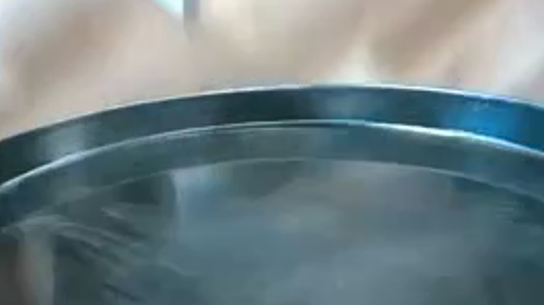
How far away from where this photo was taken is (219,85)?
1.390 ft

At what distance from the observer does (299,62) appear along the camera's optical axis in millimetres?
439

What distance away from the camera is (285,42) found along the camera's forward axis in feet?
1.46

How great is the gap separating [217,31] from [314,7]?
68mm

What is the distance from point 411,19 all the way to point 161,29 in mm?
166

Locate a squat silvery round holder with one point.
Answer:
(303, 279)

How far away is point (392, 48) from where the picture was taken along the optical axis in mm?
454

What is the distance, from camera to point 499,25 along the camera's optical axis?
0.47 m

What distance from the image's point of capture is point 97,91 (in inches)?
16.12

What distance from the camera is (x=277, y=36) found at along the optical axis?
44.6 centimetres

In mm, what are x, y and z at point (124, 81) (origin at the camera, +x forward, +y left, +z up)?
(415, 92, 44)

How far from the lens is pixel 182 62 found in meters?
0.43

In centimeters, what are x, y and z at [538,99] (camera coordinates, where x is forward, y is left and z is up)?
(44.9, -16.9, 3.2)
